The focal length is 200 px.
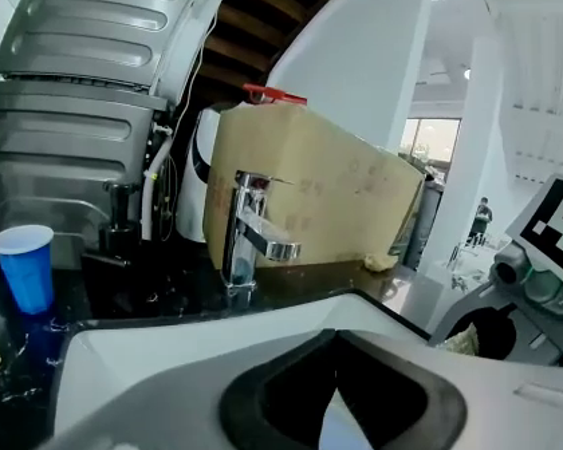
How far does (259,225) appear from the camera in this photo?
0.806ft

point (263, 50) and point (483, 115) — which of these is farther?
point (263, 50)

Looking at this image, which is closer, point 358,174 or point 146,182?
point 358,174

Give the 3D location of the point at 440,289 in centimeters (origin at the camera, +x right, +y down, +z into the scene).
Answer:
(39.6, 16.8, 39.6)

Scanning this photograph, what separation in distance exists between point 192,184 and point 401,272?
1103 mm

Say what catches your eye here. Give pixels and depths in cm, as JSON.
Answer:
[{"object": "chrome faucet", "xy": [244, 231], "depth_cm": 25.5}, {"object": "cardboard box", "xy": [314, 202], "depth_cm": 39.7}]

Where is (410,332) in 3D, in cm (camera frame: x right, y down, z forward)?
(20.2, 17.9, 25.8)

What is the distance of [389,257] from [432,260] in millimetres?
1096

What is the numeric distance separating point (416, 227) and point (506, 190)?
14.272ft

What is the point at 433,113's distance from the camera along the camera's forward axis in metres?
3.867

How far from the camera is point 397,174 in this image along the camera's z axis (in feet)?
1.573

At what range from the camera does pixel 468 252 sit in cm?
90.7

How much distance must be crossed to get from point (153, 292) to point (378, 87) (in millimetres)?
1079

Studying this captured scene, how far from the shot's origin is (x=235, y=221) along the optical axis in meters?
0.286

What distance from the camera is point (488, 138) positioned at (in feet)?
2.827

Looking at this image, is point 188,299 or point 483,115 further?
point 483,115

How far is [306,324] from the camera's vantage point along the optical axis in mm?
327

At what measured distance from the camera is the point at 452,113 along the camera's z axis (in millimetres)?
3454
